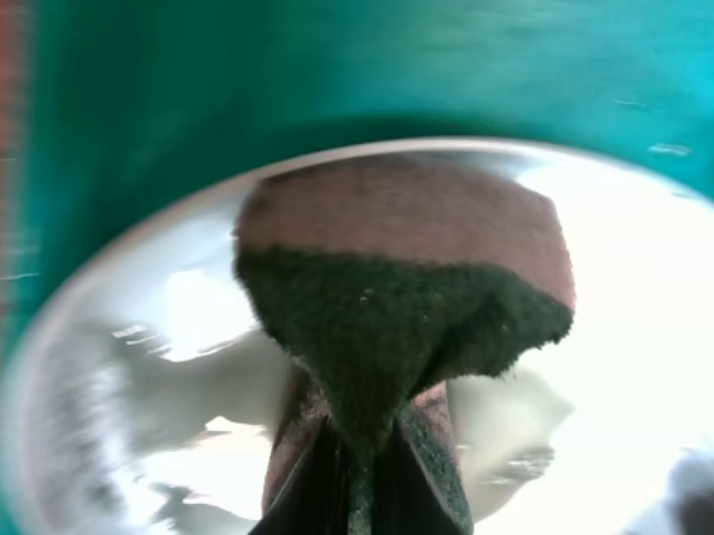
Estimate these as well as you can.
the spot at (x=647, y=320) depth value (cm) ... 11.8
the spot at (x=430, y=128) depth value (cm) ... 9.4
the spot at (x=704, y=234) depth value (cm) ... 10.7
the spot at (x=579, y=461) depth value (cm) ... 14.3
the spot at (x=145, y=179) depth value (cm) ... 9.9
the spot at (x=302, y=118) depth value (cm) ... 9.4
